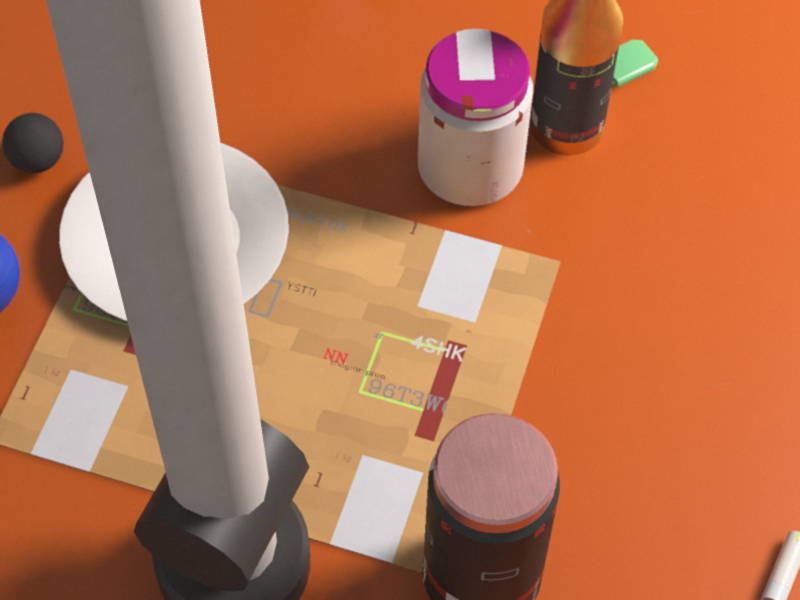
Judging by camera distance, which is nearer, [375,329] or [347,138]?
[375,329]

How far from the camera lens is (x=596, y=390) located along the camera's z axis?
3.891 ft

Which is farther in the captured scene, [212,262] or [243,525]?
[243,525]

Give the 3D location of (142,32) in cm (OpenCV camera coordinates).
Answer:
(-9.3, -9.6, 64.4)

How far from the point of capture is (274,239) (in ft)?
4.024

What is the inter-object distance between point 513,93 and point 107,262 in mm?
300

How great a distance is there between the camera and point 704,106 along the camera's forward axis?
1311 millimetres

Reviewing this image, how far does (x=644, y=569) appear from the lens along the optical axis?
1.120 meters

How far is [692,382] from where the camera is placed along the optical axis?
119.0 cm

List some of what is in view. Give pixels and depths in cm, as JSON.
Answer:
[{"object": "plug", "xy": [633, 62], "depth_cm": 132.0}, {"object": "jar", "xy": [489, 510], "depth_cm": 96.9}]

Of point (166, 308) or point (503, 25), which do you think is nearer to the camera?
point (166, 308)

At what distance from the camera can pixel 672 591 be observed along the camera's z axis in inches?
43.79

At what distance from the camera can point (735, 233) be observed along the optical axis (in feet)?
4.110

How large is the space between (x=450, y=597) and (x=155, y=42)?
50.9 centimetres

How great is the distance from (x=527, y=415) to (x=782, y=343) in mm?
183

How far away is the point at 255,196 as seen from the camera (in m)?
1.248

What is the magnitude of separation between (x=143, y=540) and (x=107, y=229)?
308mm

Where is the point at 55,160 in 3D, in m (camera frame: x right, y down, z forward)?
(-0.242, -0.098, 1.256)
